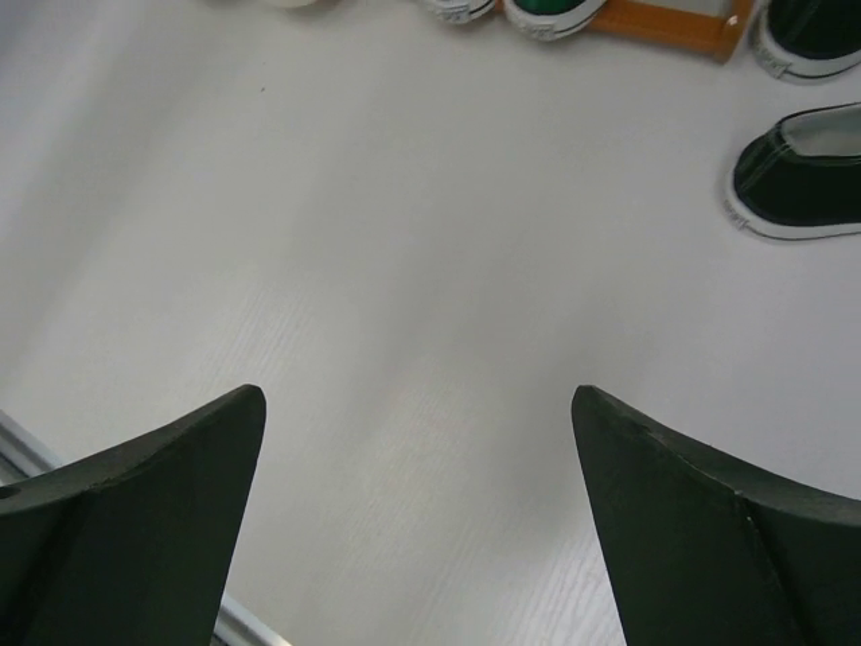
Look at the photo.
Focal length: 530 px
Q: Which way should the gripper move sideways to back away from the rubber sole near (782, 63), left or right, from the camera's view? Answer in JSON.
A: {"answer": "left"}
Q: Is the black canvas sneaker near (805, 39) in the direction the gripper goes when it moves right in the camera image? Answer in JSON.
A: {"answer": "yes"}
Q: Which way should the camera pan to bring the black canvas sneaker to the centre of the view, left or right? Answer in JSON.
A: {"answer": "right"}
